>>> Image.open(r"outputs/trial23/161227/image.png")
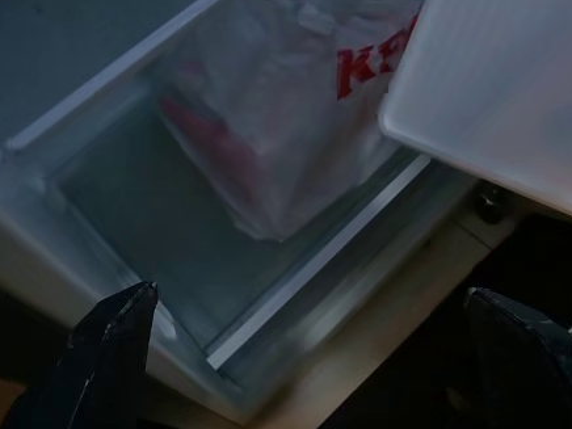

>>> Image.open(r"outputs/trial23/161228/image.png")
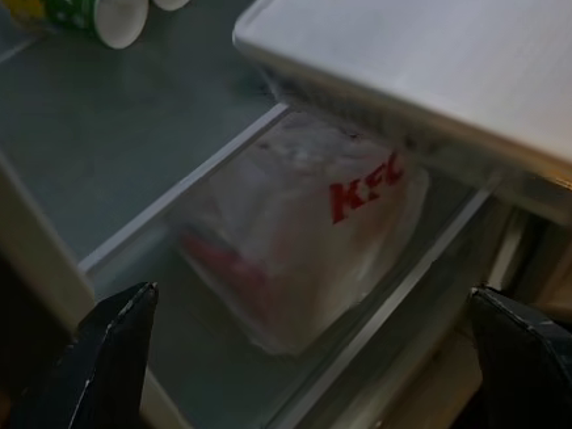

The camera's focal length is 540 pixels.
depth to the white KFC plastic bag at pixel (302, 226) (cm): 46.7
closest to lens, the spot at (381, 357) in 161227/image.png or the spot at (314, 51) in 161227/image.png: spot at (314, 51) in 161227/image.png
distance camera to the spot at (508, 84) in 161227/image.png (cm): 25.9
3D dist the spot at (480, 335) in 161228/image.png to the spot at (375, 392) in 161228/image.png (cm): 60.7
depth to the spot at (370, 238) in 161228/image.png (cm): 52.2
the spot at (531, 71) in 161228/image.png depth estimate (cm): 24.3
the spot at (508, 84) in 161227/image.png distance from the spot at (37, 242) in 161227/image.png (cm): 21.8
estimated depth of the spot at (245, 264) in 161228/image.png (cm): 45.0
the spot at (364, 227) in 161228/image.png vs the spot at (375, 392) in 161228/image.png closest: spot at (364, 227) in 161228/image.png
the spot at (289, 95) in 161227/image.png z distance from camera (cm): 40.5
